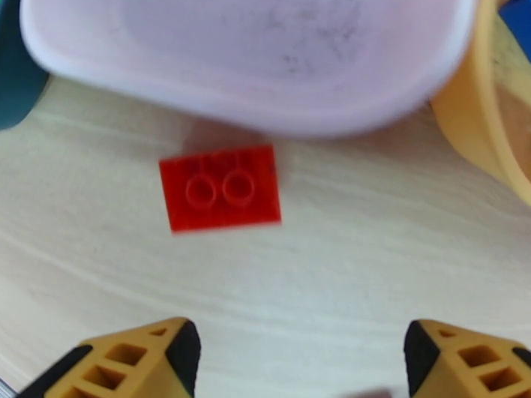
The camera is staying still. Which way should the yellow tray seen at (476, 135) move so it's centred from side to side in the photo?
left
To end up at the red brick seen at (220, 188), does the white tray seen at (298, 124) have to move farther from the camera or closer to it?
farther
Vertical direction only, in the image: which way is the red brick seen at (220, 188) from the white tray seen at (298, 124), up or down?
down
